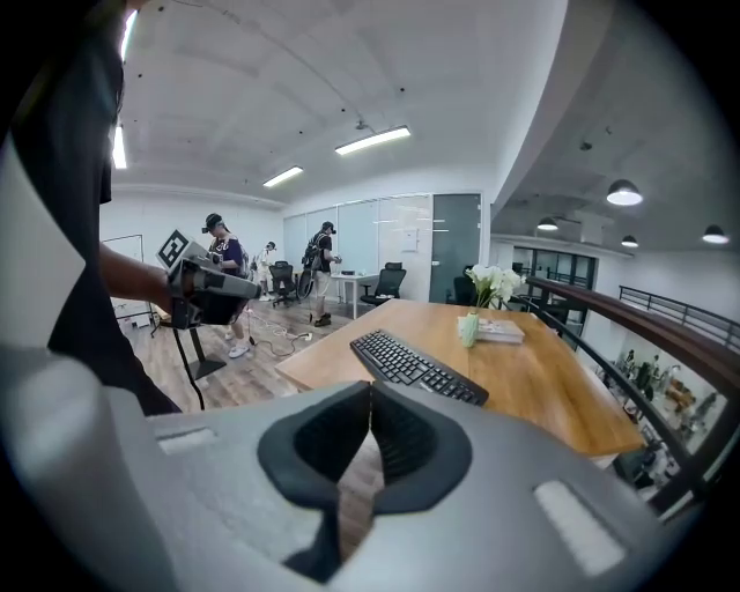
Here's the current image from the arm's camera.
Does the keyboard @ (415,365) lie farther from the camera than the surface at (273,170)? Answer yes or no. No
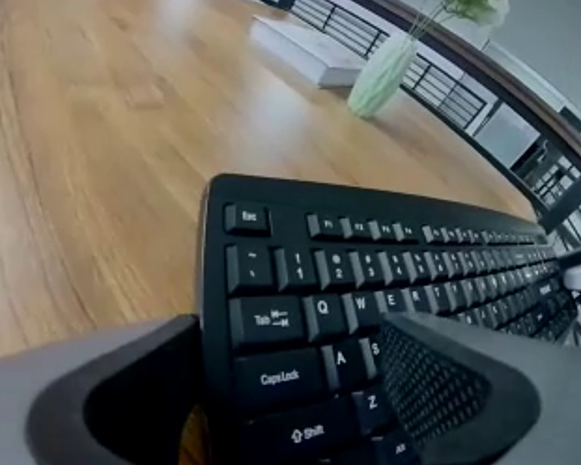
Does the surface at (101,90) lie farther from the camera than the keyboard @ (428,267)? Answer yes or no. Yes
